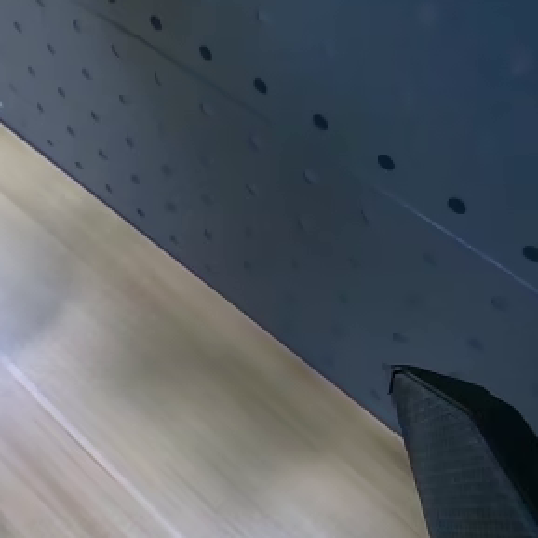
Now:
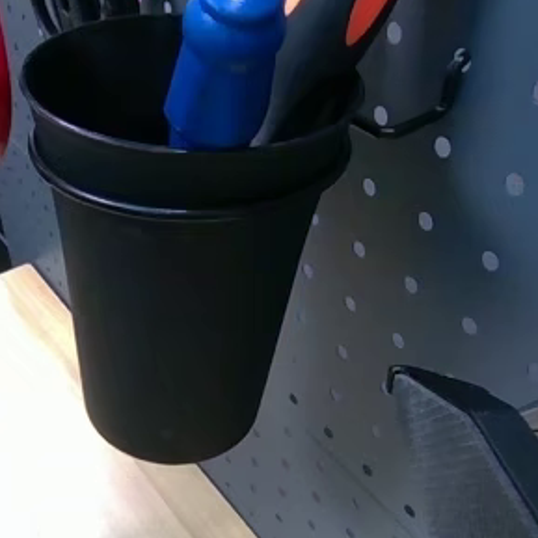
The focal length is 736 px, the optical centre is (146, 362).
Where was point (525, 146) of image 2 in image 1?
out of view
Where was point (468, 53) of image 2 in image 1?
out of view
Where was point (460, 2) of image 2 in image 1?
out of view
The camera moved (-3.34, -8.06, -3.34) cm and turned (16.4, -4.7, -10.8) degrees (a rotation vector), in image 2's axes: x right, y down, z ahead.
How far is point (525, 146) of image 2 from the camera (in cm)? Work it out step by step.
Same point in image 1: out of view, so can't triangulate
Depth by eye ≈ 18.9 cm
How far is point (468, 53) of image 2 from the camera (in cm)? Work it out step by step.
Same point in image 1: out of view, so can't triangulate
Depth by eye ≈ 19.2 cm
